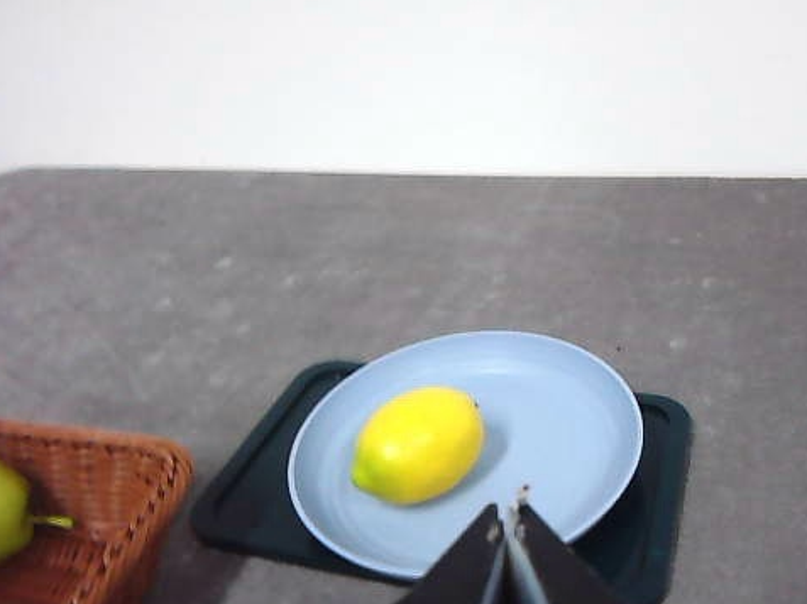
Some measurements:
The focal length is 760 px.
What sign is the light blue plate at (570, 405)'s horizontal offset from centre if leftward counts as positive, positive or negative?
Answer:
negative
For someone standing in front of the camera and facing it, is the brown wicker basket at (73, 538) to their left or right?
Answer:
right
